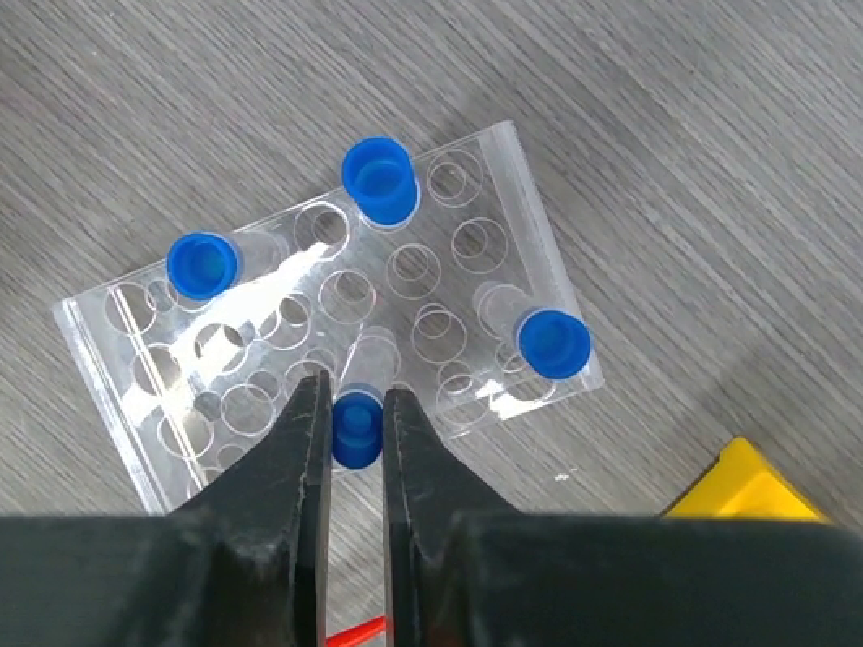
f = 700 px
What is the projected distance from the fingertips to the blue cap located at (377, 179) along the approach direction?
around 1.6 centimeters
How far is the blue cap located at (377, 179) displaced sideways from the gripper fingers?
right 0.4 centimeters
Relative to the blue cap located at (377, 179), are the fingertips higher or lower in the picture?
lower
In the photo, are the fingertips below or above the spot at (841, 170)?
below
